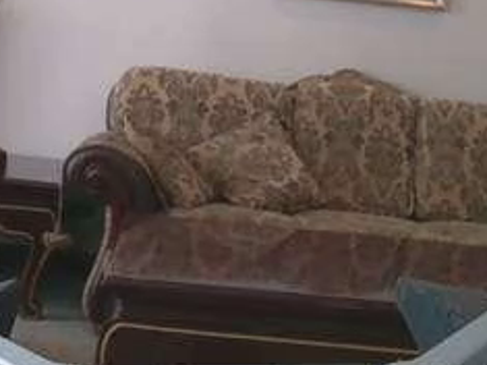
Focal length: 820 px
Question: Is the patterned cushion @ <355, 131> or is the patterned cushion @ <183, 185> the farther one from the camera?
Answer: patterned cushion @ <355, 131>

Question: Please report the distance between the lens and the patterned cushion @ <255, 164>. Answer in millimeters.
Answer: 3115

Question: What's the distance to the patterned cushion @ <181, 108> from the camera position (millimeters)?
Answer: 3327

